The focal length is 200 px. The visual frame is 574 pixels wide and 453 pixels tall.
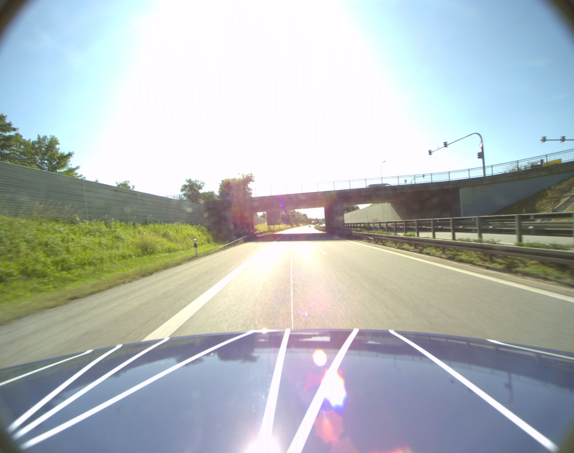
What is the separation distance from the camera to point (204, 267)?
8.38 m

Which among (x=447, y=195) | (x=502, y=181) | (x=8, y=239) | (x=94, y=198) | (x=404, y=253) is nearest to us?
(x=8, y=239)

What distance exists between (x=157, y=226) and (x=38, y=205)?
22.5 feet

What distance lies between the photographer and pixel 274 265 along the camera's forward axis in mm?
8479

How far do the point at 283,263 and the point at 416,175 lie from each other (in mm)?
26010

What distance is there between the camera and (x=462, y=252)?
715cm

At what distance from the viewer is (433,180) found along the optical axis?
2646cm

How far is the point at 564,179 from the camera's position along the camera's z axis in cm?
2101

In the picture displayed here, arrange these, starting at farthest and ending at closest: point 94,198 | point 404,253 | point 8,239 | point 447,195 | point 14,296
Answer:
point 447,195 > point 94,198 > point 404,253 > point 8,239 > point 14,296

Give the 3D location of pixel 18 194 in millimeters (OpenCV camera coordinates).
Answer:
(-12082, -1531, 9015)

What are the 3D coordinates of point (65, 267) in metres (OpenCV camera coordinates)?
(-8.58, 1.50, 7.77)

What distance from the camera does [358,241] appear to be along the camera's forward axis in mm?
18674

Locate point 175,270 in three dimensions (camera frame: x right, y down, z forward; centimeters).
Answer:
(-459, 170, 824)

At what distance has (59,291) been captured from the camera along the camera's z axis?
256 inches

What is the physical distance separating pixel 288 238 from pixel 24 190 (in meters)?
19.9

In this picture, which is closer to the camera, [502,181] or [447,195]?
[502,181]

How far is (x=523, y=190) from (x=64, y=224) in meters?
41.1

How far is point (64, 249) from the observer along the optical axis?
8546 millimetres

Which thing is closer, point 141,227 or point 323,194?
point 141,227

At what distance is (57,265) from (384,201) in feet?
152

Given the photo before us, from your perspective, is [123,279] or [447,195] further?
[447,195]

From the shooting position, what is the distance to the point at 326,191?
27.0 m

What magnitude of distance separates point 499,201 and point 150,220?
125 feet
